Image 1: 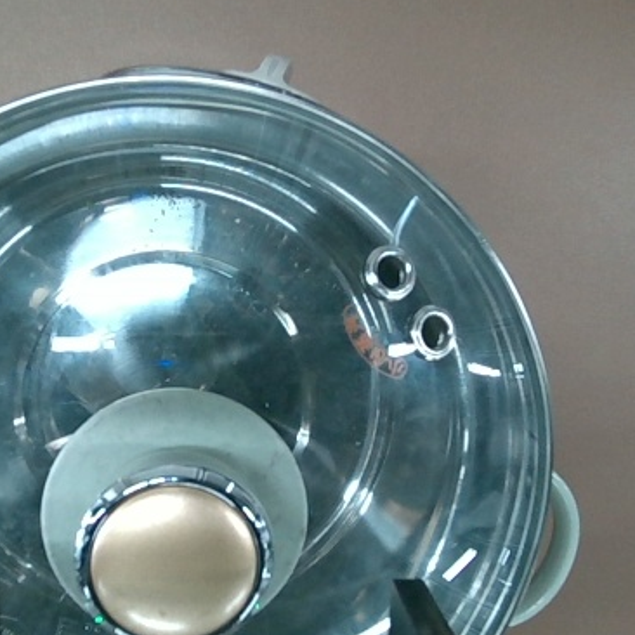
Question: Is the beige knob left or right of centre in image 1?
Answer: left

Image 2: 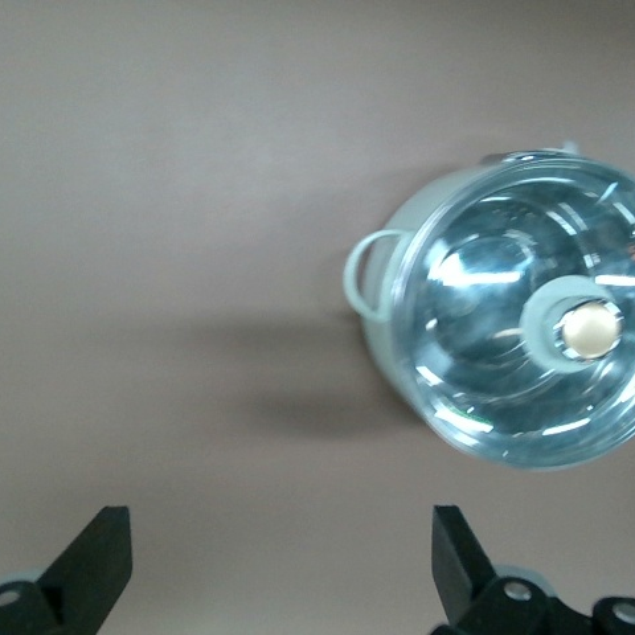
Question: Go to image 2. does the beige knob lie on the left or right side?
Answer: right

